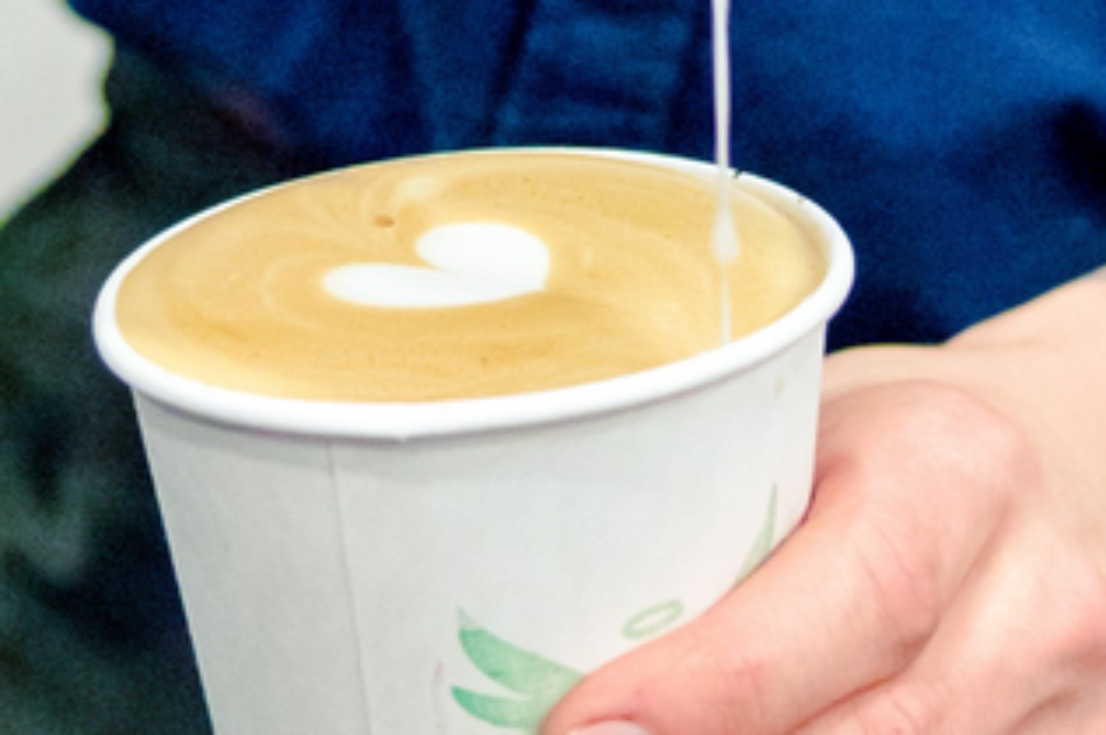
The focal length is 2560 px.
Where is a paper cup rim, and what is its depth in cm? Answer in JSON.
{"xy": [477, 407], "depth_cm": 29.8}
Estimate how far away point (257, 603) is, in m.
0.322
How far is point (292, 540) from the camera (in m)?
0.312
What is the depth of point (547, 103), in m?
0.442
